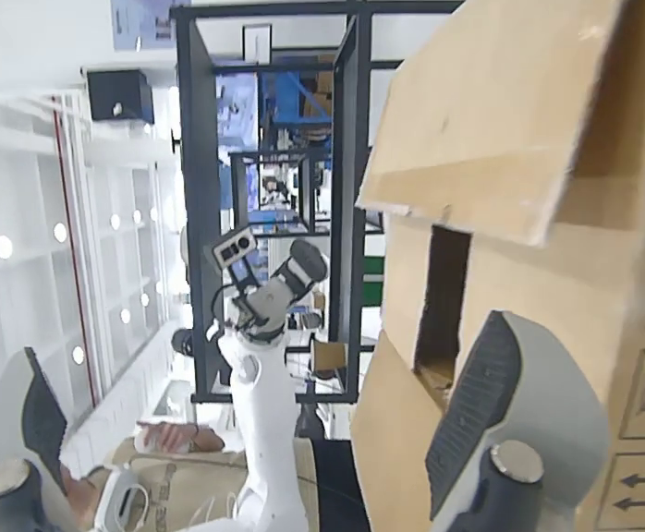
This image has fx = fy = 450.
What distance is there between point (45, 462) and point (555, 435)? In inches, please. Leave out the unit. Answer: 3.8
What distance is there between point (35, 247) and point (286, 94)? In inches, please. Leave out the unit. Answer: 117.7
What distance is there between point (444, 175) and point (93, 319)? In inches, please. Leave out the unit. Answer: 214.7
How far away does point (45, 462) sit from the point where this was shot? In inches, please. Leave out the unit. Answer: 3.2
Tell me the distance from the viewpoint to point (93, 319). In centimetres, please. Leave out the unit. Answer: 489.3
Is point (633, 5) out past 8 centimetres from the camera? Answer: Yes.
